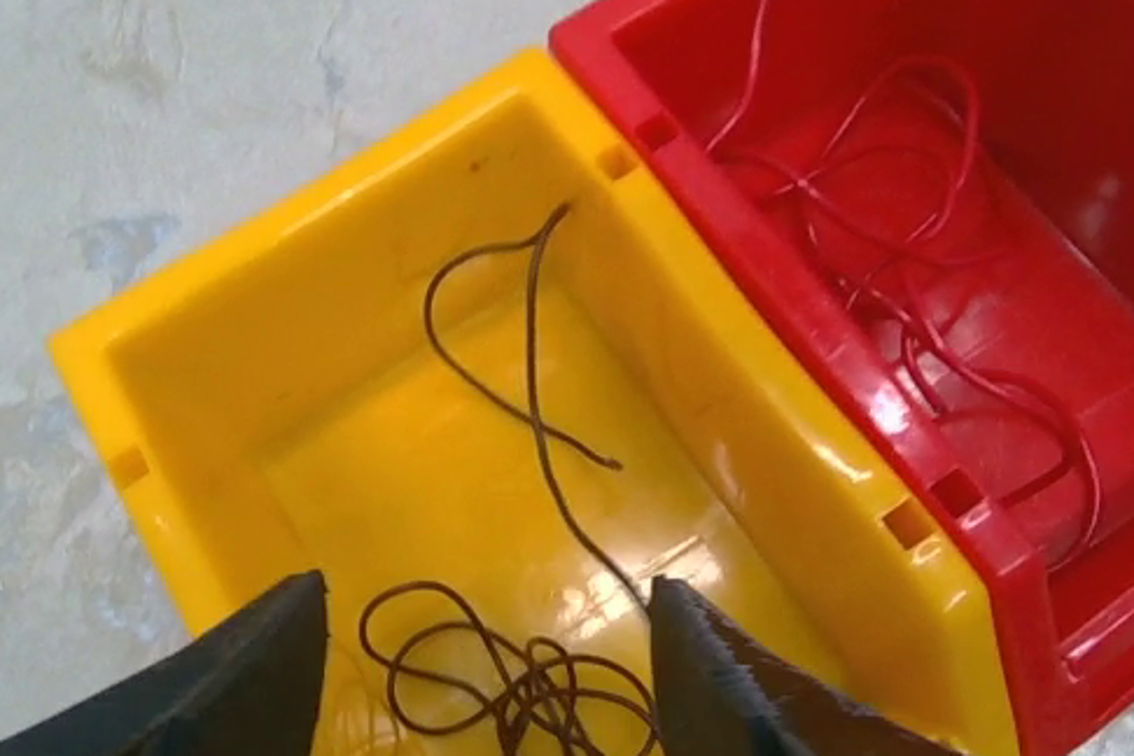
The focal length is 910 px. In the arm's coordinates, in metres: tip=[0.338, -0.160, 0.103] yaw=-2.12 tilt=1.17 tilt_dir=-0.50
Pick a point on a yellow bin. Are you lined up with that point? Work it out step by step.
Yellow bin: pixel (278, 423)
Spot straight below the gripper: (538, 652)
Error right in the image ≈ -0.067 m
Error up in the image ≈ 0.058 m
Image right, in the arm's axes = (cos(yaw), sin(yaw)) = (cos(-2.12), sin(-2.12)) = (-0.522, -0.853)
Image up, in the arm's axes = (-sin(yaw), cos(yaw)) = (0.853, -0.522)
Move = error right * image right + error up * image up = -0.067 * (-0.522, -0.853) + 0.058 * (0.853, -0.522) = (0.084, 0.027) m
Goal = tip + move = (0.338, -0.160) + (0.084, 0.027) = (0.422, -0.133) m
Distance to move = sqrt(0.084^2 + 0.027^2) = 0.088 m
Lined up (within 0.02 m)? 0.088 >= 0.02, so no
